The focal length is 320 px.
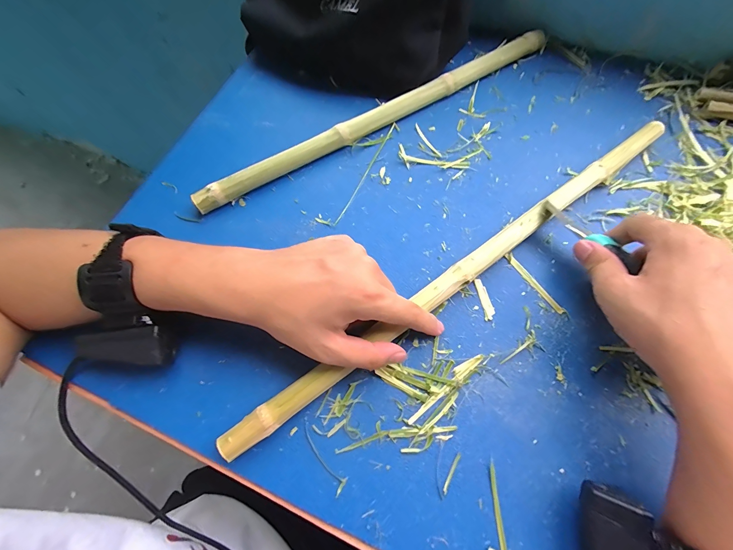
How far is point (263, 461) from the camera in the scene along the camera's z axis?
0.243 metres

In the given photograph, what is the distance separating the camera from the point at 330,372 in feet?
0.805

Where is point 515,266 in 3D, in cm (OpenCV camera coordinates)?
(14.0, -0.8, 29.8)

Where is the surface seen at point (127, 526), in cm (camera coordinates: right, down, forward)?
(-19.5, 20.5, 25.8)

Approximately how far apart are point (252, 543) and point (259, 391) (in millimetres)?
304

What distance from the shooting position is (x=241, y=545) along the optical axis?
1.348 ft

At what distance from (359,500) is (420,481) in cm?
4.7

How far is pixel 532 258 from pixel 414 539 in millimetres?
249

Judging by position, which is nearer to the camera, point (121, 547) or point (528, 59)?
point (121, 547)

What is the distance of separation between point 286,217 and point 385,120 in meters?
0.164

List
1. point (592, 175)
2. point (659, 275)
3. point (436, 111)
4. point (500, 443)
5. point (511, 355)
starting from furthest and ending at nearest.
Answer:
1. point (436, 111)
2. point (592, 175)
3. point (511, 355)
4. point (500, 443)
5. point (659, 275)

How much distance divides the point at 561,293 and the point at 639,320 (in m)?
0.084

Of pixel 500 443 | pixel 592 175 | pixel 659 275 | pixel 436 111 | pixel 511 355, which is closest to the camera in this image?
pixel 659 275

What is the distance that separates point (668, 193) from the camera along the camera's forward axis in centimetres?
32.1

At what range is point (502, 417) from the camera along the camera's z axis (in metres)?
0.250

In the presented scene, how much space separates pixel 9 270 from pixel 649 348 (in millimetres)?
455

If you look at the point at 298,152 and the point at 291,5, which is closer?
the point at 298,152

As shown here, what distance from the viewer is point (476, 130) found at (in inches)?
14.44

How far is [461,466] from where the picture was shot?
237 mm

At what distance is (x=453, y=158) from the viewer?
354 mm

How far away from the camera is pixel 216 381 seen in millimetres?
266

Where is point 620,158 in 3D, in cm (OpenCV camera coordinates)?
(25.7, -11.8, 32.2)

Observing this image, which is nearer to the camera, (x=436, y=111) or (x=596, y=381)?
(x=596, y=381)
